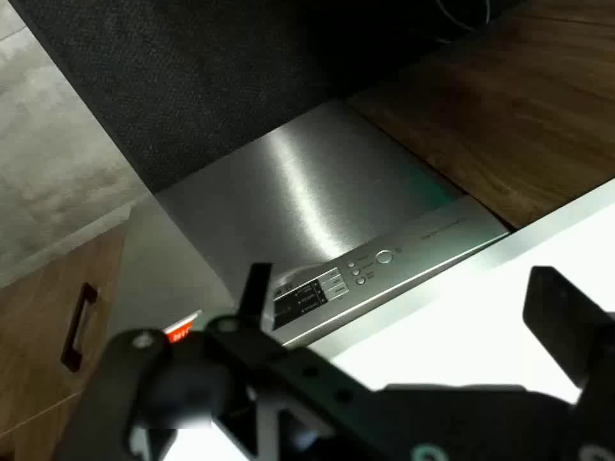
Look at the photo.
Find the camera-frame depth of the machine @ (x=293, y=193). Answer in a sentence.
The distance from the camera to the machine @ (x=293, y=193) is 87.4 centimetres.
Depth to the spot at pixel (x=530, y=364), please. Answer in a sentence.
The spot at pixel (x=530, y=364) sits 62.6 centimetres from the camera.
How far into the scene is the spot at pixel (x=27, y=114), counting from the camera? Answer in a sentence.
From where the picture was taken, the spot at pixel (x=27, y=114) is about 110.8 centimetres away.
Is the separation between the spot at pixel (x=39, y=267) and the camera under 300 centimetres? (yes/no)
yes
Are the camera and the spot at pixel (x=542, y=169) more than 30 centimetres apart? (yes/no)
yes
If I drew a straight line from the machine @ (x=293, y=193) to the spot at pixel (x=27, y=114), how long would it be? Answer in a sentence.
The direct distance between the machine @ (x=293, y=193) and the spot at pixel (x=27, y=114) works out to 70.3 centimetres.
